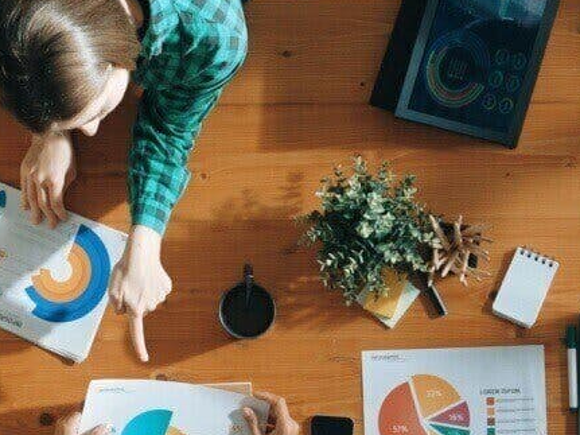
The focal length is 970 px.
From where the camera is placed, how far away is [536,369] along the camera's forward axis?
1.51 metres

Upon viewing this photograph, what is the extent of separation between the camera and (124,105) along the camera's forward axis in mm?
1589

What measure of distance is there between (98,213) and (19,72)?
0.44 metres

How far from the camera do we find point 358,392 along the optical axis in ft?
5.04

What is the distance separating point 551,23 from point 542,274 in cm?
40

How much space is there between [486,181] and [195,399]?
0.58 m

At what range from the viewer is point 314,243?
1.55 metres

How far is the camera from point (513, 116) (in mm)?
1528

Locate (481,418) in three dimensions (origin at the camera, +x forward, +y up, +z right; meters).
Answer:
(1.51, -0.32, 0.30)

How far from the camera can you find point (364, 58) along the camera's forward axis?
1.59 metres

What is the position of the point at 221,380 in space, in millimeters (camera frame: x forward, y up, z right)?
(1566, -262, -108)

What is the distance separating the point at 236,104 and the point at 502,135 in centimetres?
43

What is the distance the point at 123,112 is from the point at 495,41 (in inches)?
23.6

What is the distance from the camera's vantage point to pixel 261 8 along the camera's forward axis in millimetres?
1602

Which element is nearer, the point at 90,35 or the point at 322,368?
the point at 90,35

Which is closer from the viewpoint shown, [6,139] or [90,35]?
[90,35]

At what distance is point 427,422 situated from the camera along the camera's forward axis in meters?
1.52

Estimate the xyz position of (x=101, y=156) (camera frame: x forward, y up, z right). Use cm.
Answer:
(160, 9, -30)

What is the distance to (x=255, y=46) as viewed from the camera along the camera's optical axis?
160cm

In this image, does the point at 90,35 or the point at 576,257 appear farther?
the point at 576,257

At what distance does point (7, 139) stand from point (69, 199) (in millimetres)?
140
